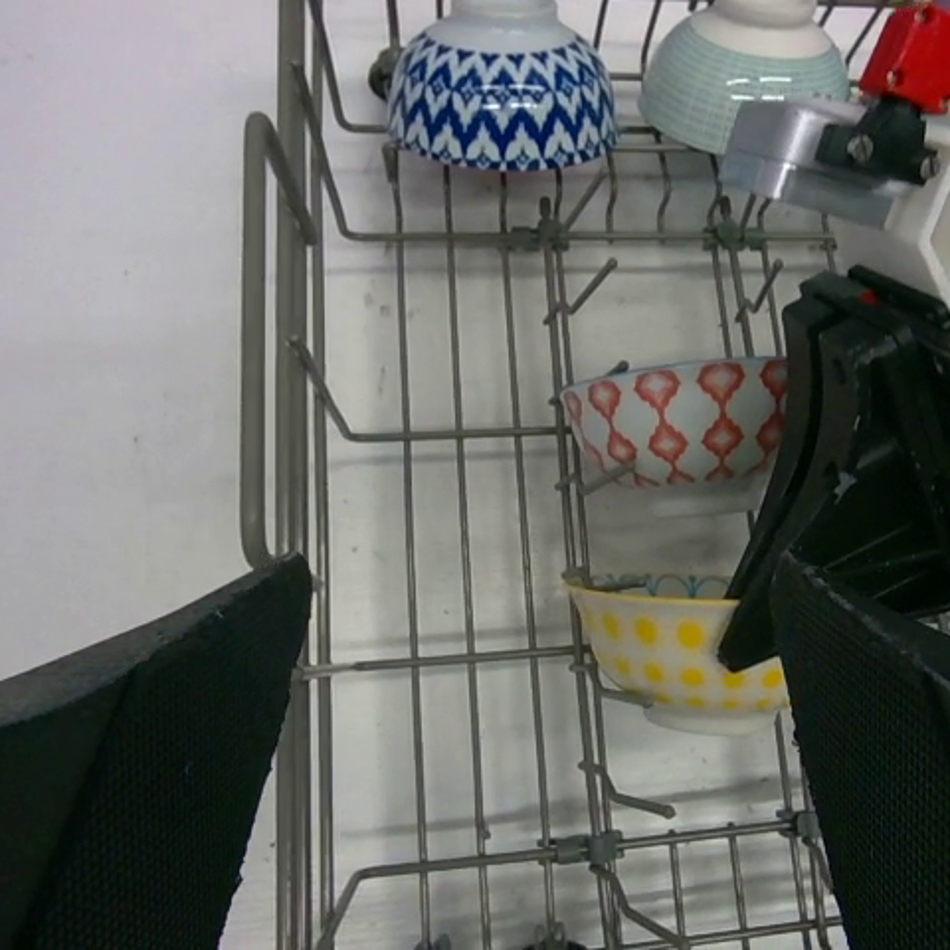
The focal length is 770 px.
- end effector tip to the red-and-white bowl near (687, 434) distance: 0.158 m
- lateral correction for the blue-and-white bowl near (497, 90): left: 0.023 m
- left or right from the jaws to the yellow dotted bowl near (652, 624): right
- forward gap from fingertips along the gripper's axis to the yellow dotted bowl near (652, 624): 0.066 m
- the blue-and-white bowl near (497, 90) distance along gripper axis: 0.265 m
